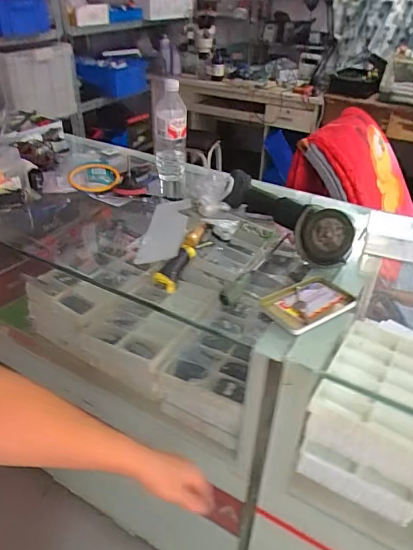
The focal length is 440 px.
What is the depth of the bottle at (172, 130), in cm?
100.9
